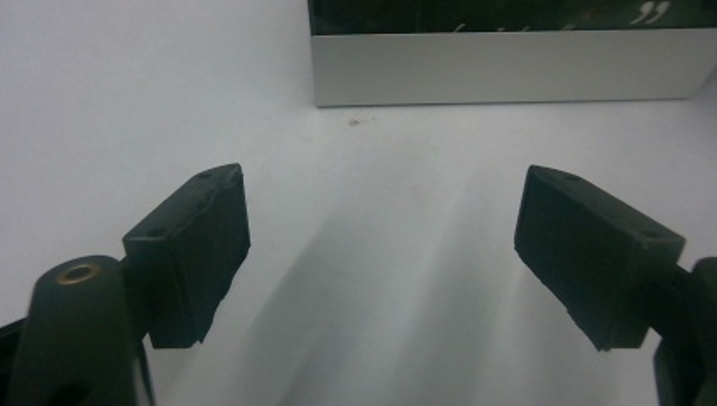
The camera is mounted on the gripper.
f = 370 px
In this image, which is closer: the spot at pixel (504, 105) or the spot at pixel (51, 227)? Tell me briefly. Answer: I'd say the spot at pixel (51, 227).
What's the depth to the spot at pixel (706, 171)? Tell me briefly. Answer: Somewhere near 13.7 centimeters.
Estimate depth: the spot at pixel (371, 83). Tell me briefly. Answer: About 14.7 centimeters from the camera.
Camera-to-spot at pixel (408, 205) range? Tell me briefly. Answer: That's 13.1 centimeters.
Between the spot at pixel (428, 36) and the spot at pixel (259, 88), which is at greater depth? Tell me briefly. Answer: I think the spot at pixel (259, 88).
